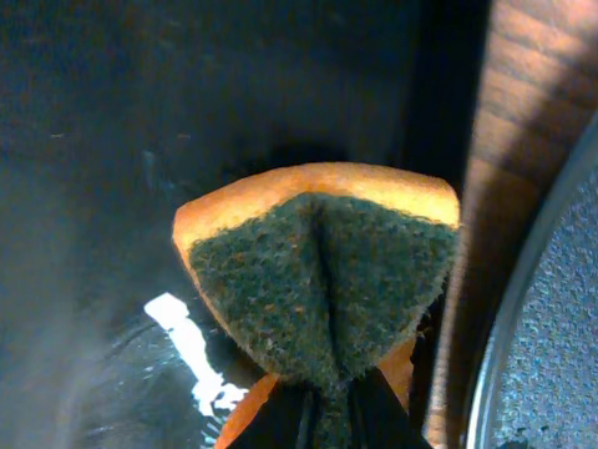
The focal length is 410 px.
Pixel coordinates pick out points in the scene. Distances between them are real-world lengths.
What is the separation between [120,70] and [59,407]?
0.335ft

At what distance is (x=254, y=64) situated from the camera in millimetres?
119

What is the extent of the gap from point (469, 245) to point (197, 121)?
0.305 feet

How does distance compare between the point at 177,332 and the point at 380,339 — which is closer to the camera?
the point at 380,339

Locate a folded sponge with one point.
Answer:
(319, 281)

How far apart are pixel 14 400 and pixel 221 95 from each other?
0.111m

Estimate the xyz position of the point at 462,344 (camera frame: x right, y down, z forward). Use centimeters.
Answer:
(5.6, 4.1, 13.3)

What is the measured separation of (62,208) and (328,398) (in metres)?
0.094

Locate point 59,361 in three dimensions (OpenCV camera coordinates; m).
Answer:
(-0.072, 0.041, 0.127)

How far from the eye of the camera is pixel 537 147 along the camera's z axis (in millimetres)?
127

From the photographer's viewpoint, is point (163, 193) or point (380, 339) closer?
point (380, 339)

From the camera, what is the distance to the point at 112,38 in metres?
0.117

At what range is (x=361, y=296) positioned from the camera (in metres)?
0.078

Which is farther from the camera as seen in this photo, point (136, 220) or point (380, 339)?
point (136, 220)

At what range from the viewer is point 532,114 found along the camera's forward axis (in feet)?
0.414

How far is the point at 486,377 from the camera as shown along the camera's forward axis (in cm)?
12.6

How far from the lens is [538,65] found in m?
0.125

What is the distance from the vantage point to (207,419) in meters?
0.129
